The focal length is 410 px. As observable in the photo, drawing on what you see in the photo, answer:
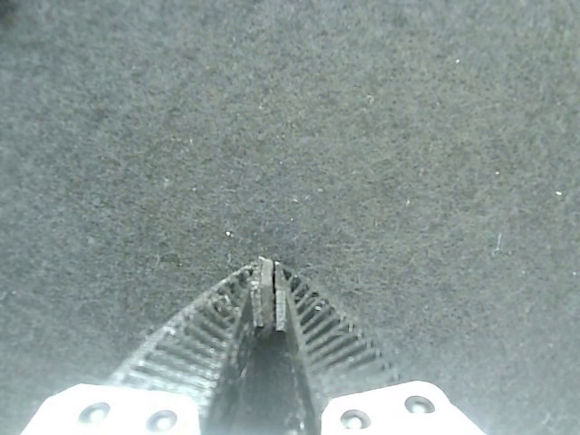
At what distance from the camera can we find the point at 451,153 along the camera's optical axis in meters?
0.121

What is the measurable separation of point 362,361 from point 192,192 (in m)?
0.070

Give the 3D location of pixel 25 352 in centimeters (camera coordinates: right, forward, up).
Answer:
(-8.4, 13.3, -4.6)

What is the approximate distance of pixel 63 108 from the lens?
0.406 ft

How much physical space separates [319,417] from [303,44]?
0.316 feet

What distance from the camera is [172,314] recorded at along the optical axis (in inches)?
5.11

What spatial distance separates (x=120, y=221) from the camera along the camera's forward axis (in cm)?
12.7

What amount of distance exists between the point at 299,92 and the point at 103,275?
8.2 cm

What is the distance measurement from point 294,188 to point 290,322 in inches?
1.62

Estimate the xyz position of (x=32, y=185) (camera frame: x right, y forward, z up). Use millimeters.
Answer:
(-78, 127, 8)

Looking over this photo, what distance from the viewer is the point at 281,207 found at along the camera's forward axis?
125 millimetres

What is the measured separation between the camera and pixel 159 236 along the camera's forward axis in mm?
127

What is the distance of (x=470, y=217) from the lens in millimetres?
123

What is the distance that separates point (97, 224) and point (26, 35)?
0.194 ft

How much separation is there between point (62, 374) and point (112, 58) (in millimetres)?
101

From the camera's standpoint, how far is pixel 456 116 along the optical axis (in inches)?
4.71

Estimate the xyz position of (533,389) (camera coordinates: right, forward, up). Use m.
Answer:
(0.076, 0.127, -0.055)

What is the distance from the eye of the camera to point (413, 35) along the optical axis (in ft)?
0.386
